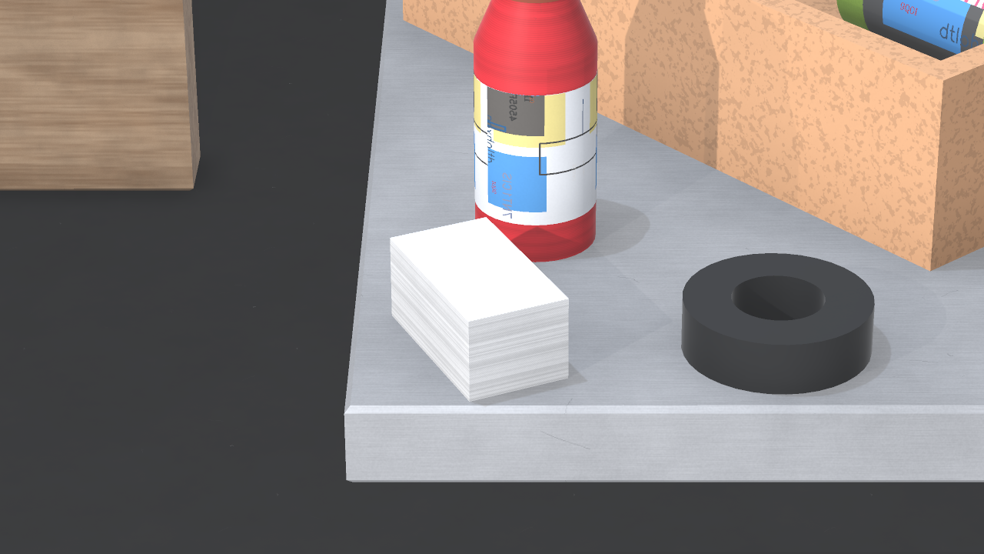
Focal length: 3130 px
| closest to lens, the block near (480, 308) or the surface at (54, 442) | block near (480, 308) |
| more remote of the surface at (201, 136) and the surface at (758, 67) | surface at (201, 136) |
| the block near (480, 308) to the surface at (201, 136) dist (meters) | 2.15 |
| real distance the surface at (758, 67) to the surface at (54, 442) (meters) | 1.56 |
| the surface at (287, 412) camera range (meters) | 2.67 |
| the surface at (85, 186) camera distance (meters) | 3.04 |
